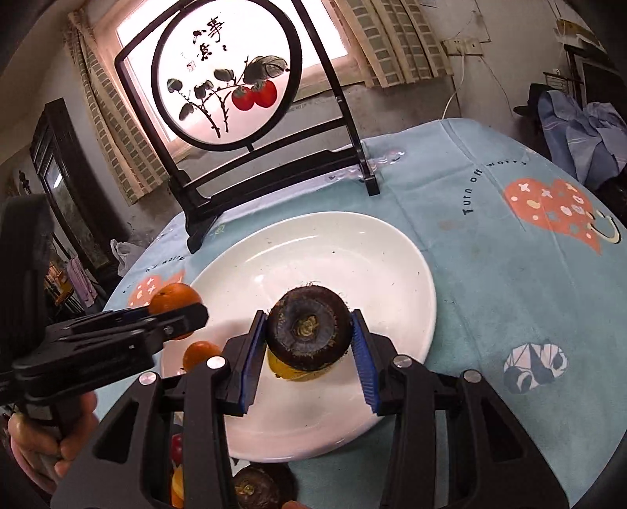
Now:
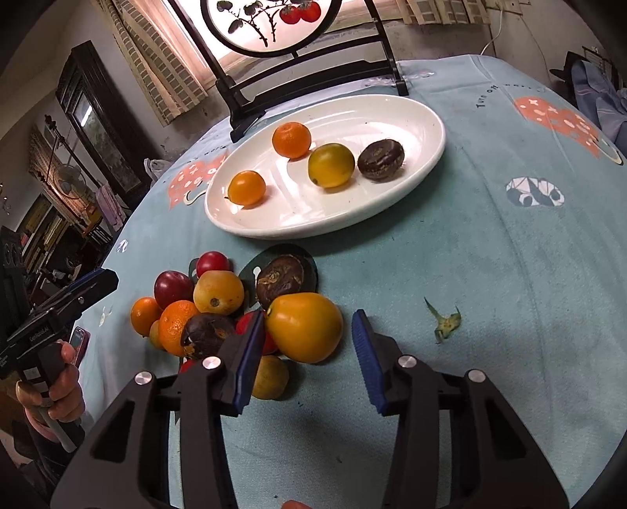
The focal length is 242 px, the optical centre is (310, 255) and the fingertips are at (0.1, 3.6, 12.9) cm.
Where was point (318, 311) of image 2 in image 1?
out of view
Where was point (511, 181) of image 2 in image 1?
[510, 355]
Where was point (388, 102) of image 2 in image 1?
[359, 224]
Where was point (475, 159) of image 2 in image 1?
[469, 320]
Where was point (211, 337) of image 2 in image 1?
out of view
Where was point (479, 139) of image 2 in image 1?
[473, 280]
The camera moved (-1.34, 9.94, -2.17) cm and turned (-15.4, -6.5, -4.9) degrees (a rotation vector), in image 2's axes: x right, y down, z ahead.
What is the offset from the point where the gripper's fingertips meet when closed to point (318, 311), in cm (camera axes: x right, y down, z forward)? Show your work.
Same point in image 1: out of view, so can't triangulate
Estimated depth ≈ 11.2 cm
Right of the camera = (x - centre x) × depth / focal length = (318 - 310) × 11.2 / 242 = 0.4 cm
Down from the camera = (y - centre y) × depth / focal length = (311 - 255) × 11.2 / 242 = 2.6 cm
From the fingertips = (right, down, depth) - fingertips = (0.4, 2.6, 11.2) - (0.1, 3.6, 12.9) = (0.3, -1.0, -1.7) cm
If I closed now, would that point be between the fingertips? maybe
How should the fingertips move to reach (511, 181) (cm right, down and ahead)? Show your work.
Same point in image 1: (510, 355)
Lens distortion: too large to triangulate
Estimated depth ≈ 12.4 cm
Right of the camera ≈ 14.7 cm
Down from the camera ≈ -5.4 cm
From the fingertips = (right, down, depth) - fingertips = (14.7, -5.4, 12.4) - (0.1, 3.6, 12.9) = (14.6, -9.0, -0.5) cm
If I closed now, would that point be between the fingertips? no
